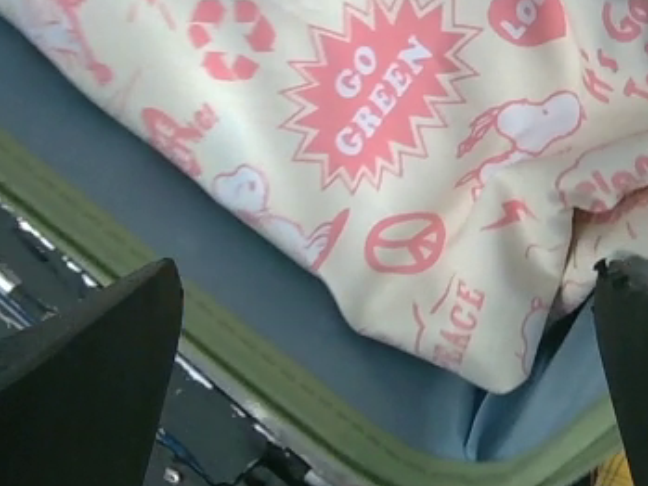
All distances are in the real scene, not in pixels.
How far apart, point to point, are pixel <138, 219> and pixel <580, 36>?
Approximately 0.174 m.
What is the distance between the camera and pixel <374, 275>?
Approximately 0.278 m.
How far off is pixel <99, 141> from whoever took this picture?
Approximately 0.298 m.
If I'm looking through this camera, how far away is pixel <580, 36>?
Approximately 0.205 m.
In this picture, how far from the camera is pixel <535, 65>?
Approximately 0.222 m.
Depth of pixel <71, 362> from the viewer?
Approximately 0.104 m.
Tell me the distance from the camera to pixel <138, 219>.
Approximately 0.284 m.
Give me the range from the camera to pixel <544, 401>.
Approximately 0.256 m.
